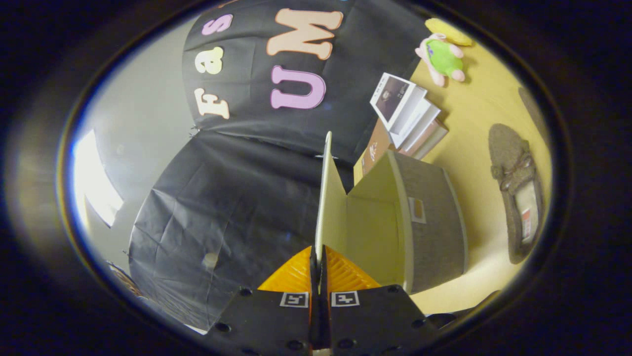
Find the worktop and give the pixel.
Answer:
[474, 118]

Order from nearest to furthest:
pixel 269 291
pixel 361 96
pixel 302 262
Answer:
pixel 269 291 < pixel 302 262 < pixel 361 96

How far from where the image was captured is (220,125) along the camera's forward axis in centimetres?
104.5

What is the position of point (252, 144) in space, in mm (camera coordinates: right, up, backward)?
(-484, 324, -1053)

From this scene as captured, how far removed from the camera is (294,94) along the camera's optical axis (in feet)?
2.537

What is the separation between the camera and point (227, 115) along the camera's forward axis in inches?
37.33

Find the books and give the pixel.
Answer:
(405, 111)

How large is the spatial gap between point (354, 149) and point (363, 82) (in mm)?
538

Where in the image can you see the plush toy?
[442, 57]

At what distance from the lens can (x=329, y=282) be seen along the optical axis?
0.272 feet

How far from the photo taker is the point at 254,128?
1050 millimetres

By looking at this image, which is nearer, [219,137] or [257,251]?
[257,251]

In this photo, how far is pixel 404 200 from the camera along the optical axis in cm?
19.3

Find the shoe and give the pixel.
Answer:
[516,193]

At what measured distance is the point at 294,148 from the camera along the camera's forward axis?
42.95 inches

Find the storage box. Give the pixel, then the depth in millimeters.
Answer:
(434,217), 190 millimeters

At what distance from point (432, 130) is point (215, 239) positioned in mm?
1015

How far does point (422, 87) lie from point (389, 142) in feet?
0.922

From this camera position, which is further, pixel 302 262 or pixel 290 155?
pixel 290 155

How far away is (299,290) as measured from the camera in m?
0.074

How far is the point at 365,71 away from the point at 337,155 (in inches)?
26.98

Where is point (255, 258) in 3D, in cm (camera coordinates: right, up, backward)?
(-31.5, -41.4, -67.0)
